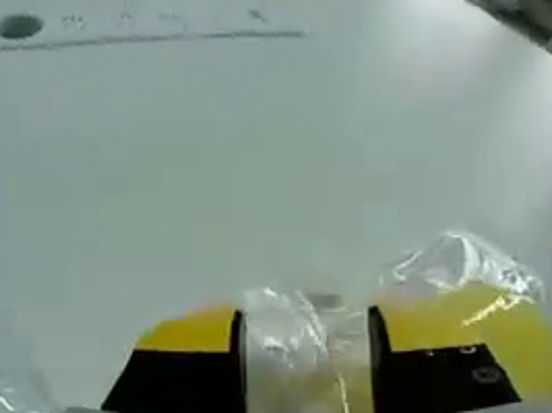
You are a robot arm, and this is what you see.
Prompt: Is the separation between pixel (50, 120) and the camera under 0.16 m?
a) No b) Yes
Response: a)

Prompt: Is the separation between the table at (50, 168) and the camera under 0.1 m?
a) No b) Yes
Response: a)

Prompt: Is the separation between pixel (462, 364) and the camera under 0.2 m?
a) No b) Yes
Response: b)

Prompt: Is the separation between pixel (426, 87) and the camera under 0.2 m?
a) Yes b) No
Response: b)

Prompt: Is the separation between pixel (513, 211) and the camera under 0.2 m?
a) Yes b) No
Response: b)

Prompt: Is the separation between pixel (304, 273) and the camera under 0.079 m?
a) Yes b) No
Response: b)

